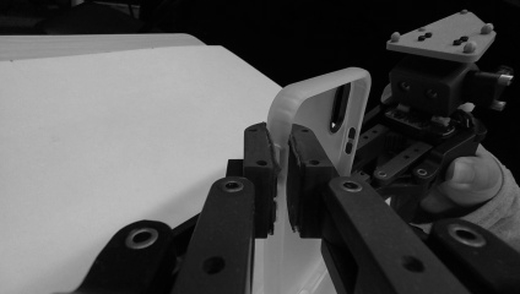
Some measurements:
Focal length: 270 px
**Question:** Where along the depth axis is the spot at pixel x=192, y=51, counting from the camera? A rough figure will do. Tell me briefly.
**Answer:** The depth is 21 inches.

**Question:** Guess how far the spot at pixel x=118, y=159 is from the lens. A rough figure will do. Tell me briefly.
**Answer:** That's 11 inches.

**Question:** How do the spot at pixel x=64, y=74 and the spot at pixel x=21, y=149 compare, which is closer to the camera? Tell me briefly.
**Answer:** the spot at pixel x=21, y=149

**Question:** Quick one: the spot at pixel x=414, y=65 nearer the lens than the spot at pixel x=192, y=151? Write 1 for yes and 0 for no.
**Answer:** 1

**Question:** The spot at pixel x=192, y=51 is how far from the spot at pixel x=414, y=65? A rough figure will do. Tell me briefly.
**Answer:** Straight line: 17 inches.

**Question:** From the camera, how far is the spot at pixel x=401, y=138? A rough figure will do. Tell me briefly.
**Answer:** About 8 inches from the camera.

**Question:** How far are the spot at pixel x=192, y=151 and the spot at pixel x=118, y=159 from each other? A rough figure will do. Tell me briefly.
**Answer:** Looks like 3 inches.

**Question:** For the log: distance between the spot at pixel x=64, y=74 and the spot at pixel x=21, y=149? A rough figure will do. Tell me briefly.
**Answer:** Roughly 5 inches in a straight line.

